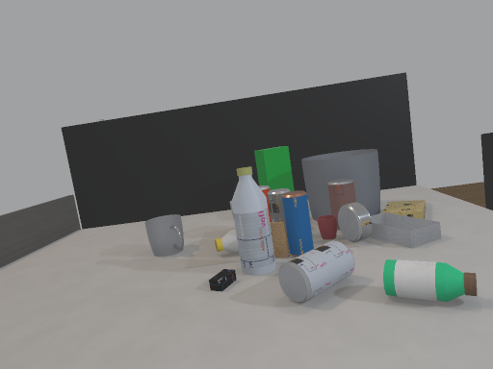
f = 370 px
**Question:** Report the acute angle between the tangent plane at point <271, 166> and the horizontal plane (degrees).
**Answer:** 89

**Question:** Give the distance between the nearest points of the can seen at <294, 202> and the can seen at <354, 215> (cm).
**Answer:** 9

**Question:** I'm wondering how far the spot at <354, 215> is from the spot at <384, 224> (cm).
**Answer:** 16

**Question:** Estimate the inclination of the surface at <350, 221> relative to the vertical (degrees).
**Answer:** 0

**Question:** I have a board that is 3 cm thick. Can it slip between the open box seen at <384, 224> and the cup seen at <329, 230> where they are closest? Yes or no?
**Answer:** Yes

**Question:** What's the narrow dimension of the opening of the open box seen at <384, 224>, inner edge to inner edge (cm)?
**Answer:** 8

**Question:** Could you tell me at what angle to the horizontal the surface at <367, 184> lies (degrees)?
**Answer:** 87

